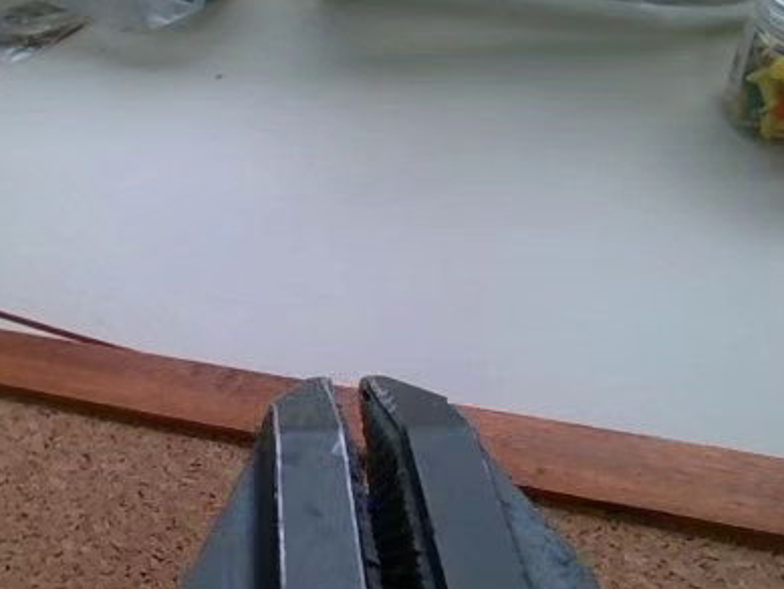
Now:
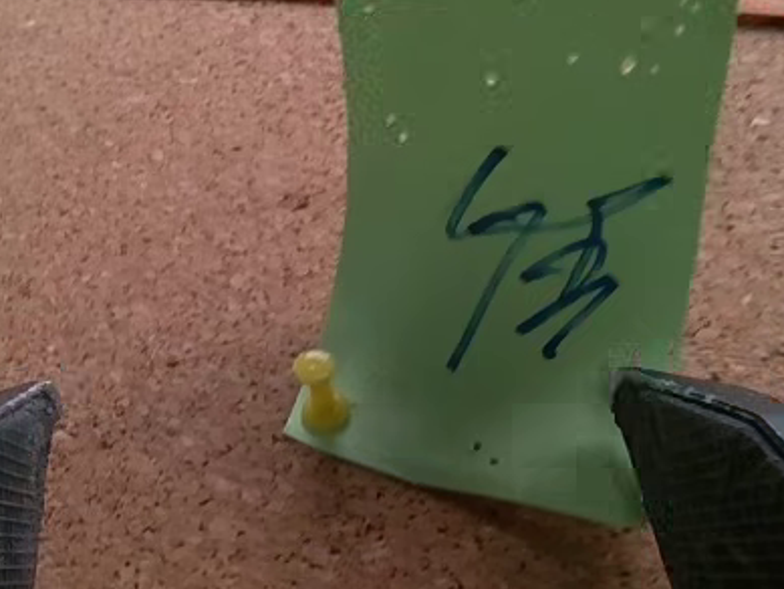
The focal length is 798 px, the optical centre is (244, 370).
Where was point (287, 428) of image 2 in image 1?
out of view
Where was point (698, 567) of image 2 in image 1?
on the gripper
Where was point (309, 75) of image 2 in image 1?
[94, 548]
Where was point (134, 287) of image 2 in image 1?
out of view
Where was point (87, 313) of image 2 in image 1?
out of view
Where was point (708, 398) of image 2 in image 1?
on the gripper
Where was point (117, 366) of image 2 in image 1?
out of view
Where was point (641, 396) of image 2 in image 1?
on the gripper
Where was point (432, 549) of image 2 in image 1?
out of view
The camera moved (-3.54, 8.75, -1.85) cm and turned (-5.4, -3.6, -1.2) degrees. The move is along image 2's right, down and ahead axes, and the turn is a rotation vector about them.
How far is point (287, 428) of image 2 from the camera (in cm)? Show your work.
Same point in image 1: out of view, so can't triangulate
Depth by eye ≈ 12.3 cm
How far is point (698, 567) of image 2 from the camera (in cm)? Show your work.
Same point in image 1: it moves with the camera, so can't triangulate
Depth by eye ≈ 8.2 cm
